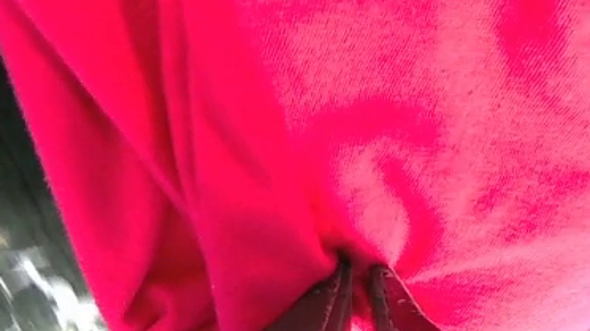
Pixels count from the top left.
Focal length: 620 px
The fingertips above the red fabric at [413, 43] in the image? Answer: no
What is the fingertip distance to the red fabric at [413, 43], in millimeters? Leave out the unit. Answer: 60
